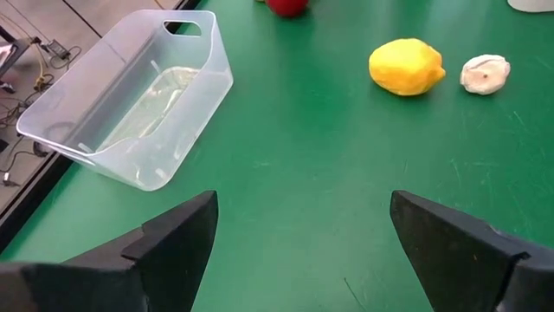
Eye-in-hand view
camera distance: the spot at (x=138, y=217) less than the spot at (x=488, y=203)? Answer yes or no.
no
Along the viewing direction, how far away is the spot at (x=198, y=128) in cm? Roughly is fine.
I'd say 32 cm.
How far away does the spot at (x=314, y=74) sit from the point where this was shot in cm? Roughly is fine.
It's about 33 cm away.
